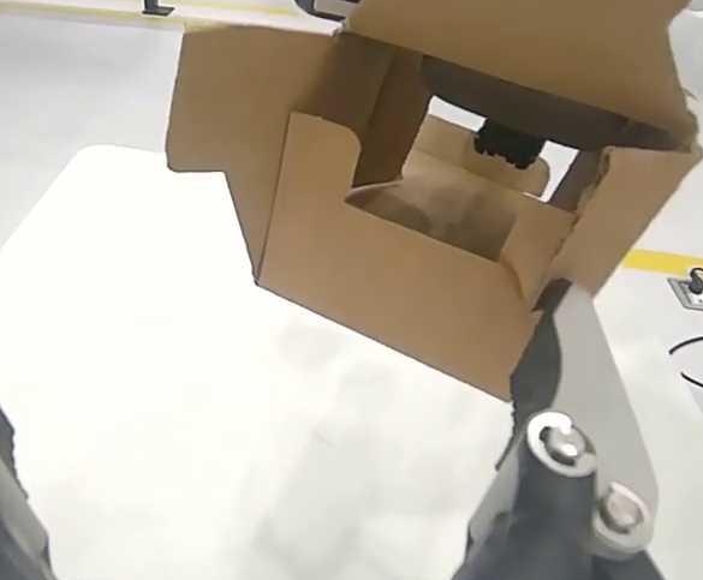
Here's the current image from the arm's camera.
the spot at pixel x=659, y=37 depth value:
0.096 metres
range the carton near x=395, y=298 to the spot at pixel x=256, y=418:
0.265 metres
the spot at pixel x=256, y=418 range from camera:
0.400 metres
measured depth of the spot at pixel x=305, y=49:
0.127 metres
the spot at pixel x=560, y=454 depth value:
0.087 metres
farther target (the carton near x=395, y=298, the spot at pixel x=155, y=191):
the spot at pixel x=155, y=191
